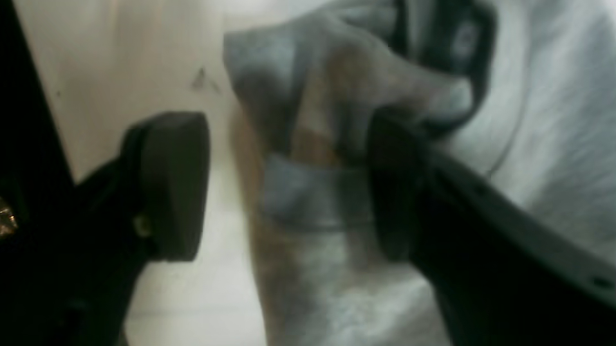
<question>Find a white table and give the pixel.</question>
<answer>(130, 20)</answer>
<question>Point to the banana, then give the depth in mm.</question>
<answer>I can't see the banana here.</answer>
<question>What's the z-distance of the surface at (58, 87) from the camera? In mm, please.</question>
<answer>206 mm</answer>
